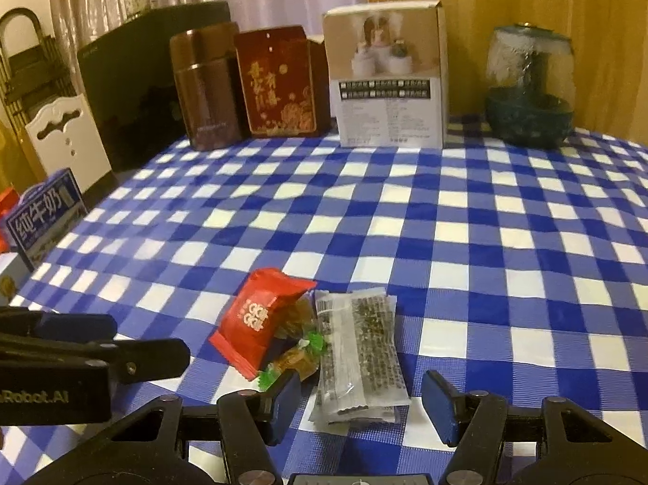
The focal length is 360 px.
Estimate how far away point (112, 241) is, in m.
0.324
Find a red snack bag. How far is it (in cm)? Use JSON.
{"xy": [246, 331], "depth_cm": 20.0}
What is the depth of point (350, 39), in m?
0.335
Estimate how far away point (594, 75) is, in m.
0.394
